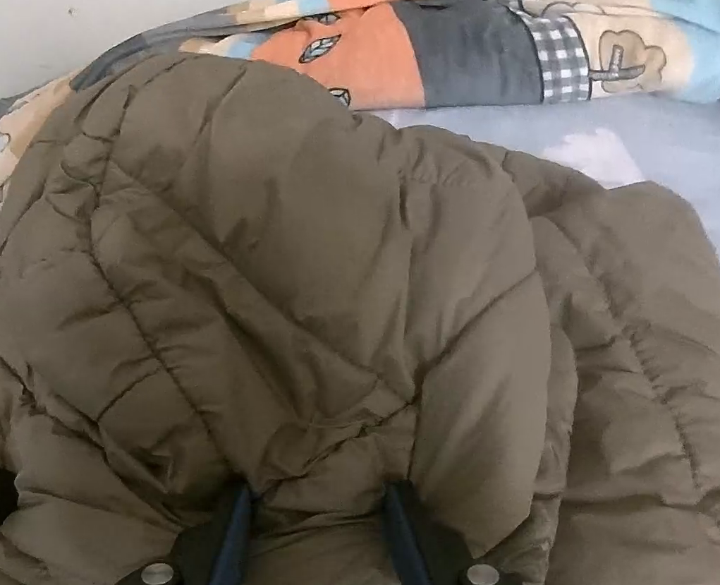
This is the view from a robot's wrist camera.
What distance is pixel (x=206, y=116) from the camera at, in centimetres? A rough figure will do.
Maybe 15 centimetres.
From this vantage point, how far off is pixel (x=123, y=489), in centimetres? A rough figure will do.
Close to 10 centimetres.
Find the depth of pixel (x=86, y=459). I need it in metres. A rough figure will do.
The camera is 0.10 metres from pixel (x=86, y=459).
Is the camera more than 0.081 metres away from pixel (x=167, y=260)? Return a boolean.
true
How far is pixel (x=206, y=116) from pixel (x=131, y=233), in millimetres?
Close to 55 millimetres.
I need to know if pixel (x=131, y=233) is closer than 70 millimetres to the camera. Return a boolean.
false
